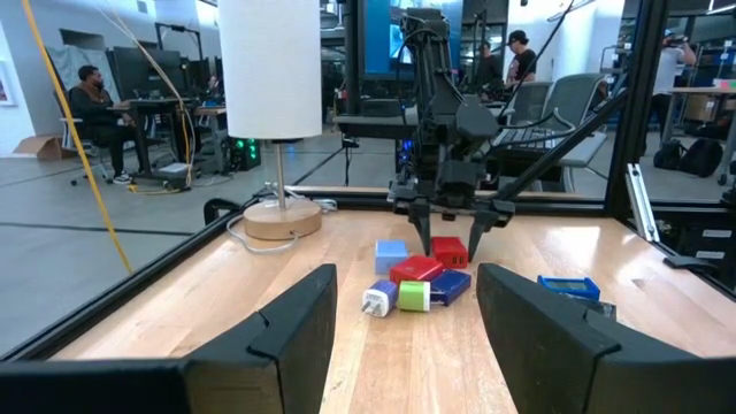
Prompt: Tell me: left or right, which way does the red charger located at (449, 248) have to move in this photo to be in line with the gripper?
Response: Left

Prompt: What's the horizontal direction, as seen in this image, that the red block located at (420, 268) should be moved to line up with the gripper?
Response: Left

